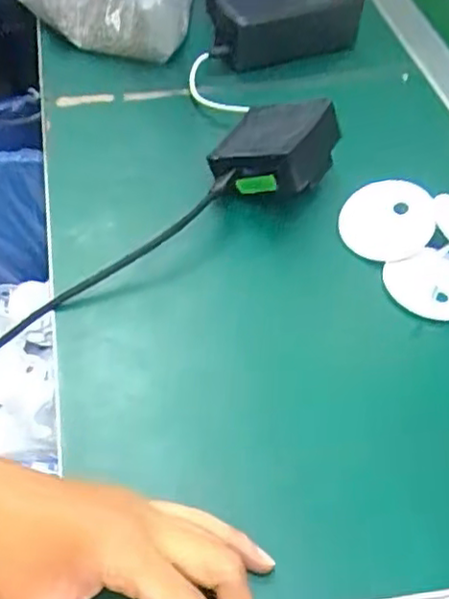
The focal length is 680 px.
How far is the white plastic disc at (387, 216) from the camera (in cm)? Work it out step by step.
Edge pixels: (337, 222), (436, 222)
Physical span: about 6.8 cm
Span in pixels = 436 - 337 = 99 px
Depth = focal length * physical span / span in pixels = 680 * 6.8 / 99 = 46.7 cm
